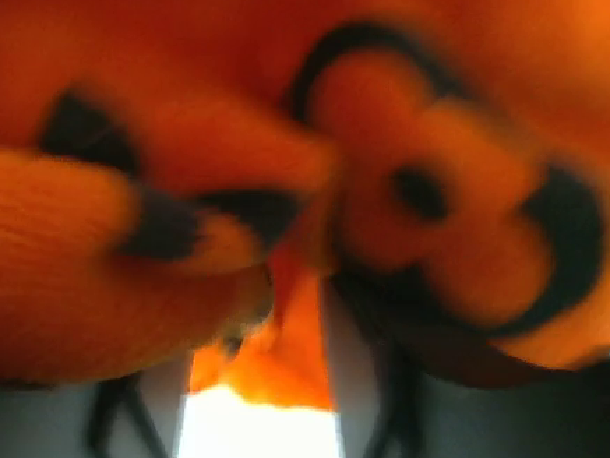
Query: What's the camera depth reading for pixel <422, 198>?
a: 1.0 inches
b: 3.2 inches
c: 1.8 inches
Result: b
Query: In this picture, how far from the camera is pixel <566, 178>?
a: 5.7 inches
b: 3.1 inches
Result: b
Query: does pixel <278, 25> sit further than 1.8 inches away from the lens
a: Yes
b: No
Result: a
